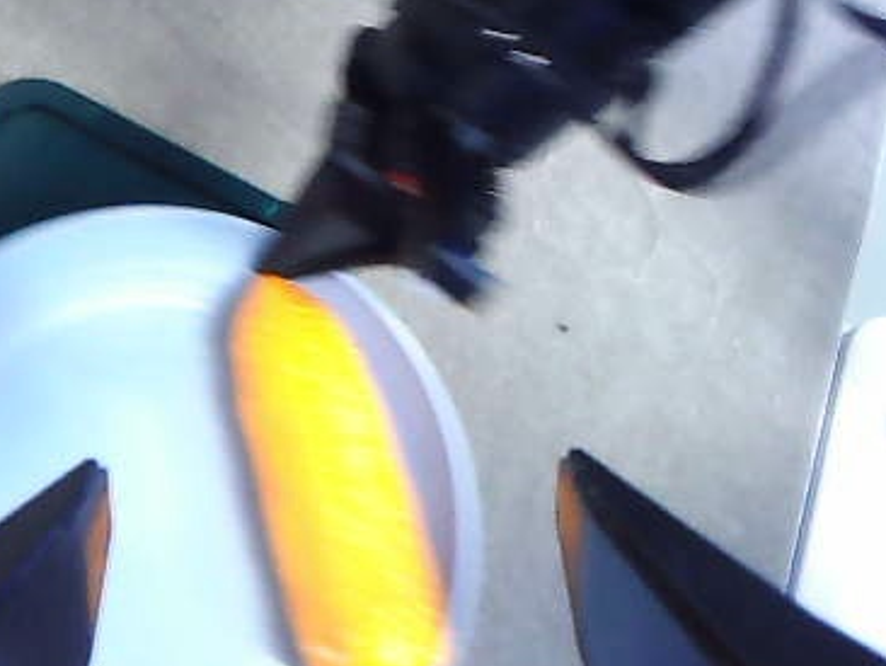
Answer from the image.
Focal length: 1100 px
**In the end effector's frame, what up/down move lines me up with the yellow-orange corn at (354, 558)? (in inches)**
The gripper should go 6.1 inches down.

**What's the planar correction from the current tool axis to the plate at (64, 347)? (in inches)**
It's 3.9 inches left and 4.3 inches down in the gripper's frame.

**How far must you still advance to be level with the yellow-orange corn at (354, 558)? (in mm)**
That'd be 189 millimetres.

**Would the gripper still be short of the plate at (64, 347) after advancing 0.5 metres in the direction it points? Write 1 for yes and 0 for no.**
0

